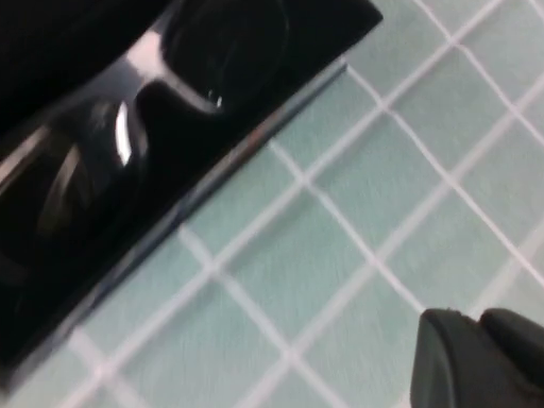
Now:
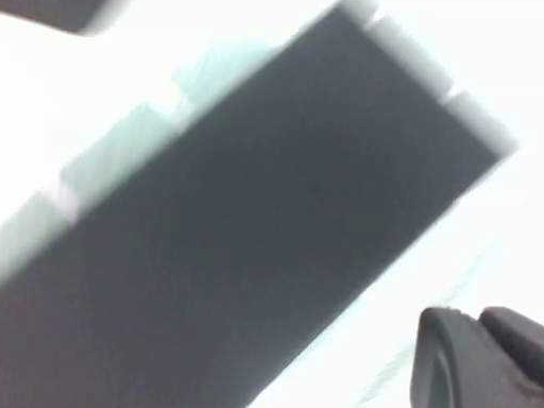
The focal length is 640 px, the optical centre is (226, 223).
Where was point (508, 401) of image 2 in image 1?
on the gripper
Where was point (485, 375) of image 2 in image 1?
on the gripper
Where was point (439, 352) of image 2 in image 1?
on the gripper
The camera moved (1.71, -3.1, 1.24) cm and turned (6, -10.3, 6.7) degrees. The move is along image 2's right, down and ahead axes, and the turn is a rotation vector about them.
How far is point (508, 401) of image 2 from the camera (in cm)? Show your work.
Same point in image 1: it moves with the camera, so can't triangulate
Depth ≈ 8.1 cm
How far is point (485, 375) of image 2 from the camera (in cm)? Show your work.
Same point in image 1: it moves with the camera, so can't triangulate
Depth ≈ 8.8 cm
